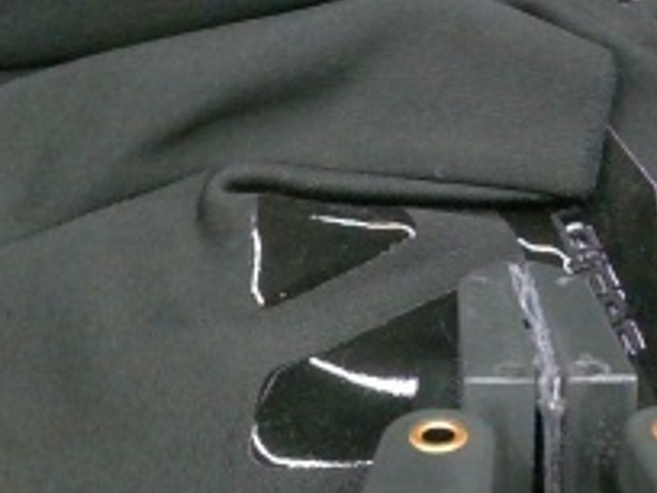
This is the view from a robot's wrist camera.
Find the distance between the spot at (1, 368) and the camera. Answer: 5.0 inches
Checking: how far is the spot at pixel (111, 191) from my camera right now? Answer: 5.9 inches
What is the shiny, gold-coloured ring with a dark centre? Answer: a metal eyelet or ring
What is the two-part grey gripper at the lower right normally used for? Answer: It is used for grasping and holding objects.
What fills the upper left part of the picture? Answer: dark grey-green fabric
